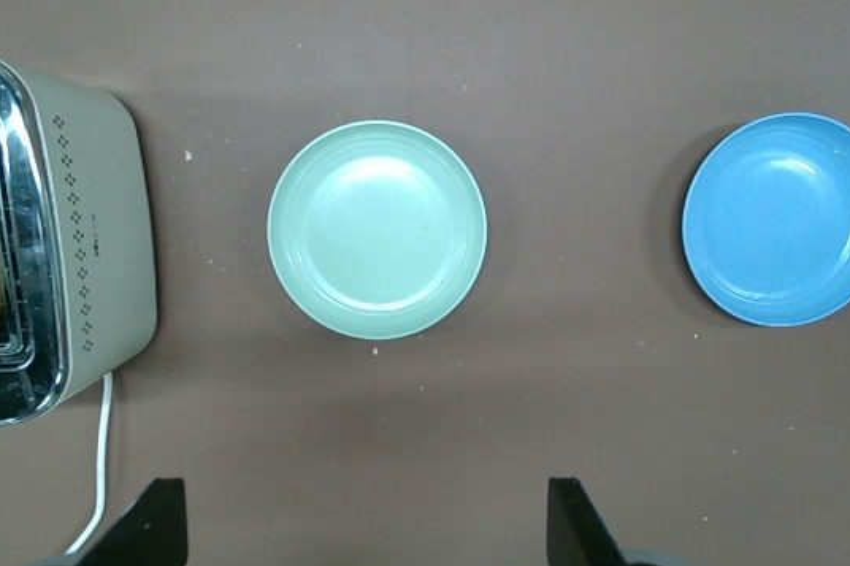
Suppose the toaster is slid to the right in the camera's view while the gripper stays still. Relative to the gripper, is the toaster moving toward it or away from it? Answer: toward it
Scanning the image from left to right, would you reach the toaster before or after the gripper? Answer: before
